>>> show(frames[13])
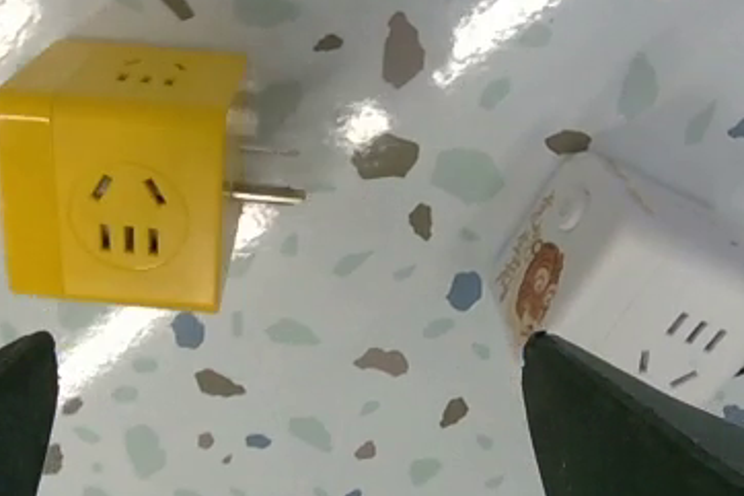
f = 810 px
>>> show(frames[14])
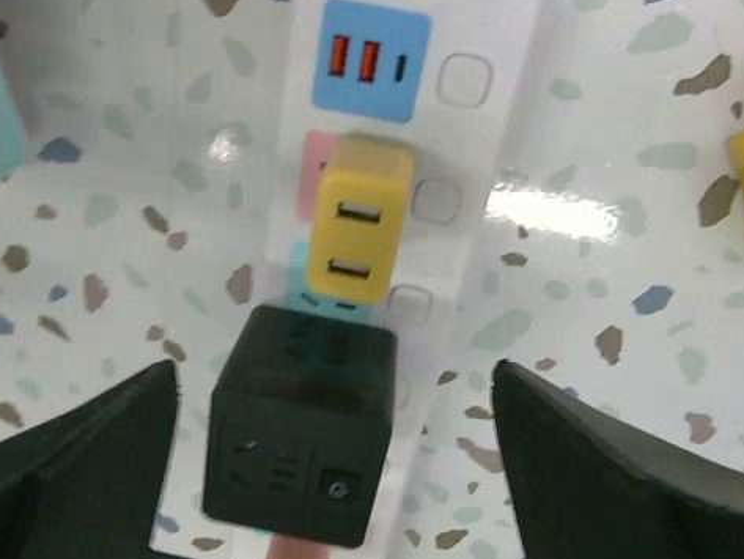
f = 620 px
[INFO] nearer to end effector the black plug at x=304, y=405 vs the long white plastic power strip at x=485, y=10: The black plug.
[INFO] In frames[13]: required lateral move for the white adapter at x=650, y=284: Right.
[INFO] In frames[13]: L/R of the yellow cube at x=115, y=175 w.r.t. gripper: Left.
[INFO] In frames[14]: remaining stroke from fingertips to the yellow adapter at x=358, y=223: 1.9 inches.
